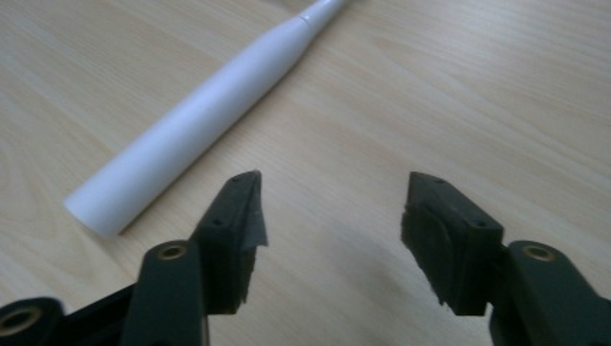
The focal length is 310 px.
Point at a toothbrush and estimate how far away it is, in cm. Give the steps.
Position in the image: (209, 108)
Endpoints: (195, 91), (227, 130)
Size in the image = √((227 - 195)² + (130 - 91)²) = 50 px
True size ≈ 2.4 cm
Distance = focal length · true size / size in the image = 310 · 2.4 / 50 = 14.9 cm
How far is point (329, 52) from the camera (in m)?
0.189
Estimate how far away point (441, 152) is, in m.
0.154
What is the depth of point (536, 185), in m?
0.143
